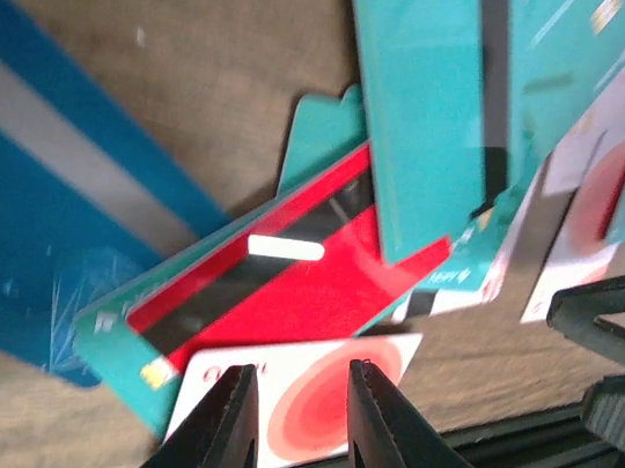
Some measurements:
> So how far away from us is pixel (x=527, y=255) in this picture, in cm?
18.2 centimetres
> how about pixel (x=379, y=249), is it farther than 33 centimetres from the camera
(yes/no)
no
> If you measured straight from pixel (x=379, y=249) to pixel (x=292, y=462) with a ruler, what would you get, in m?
0.085 metres
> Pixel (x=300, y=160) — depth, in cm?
11.0 centimetres
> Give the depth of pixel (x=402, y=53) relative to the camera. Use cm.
10.7 centimetres
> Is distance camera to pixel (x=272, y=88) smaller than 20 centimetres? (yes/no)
yes
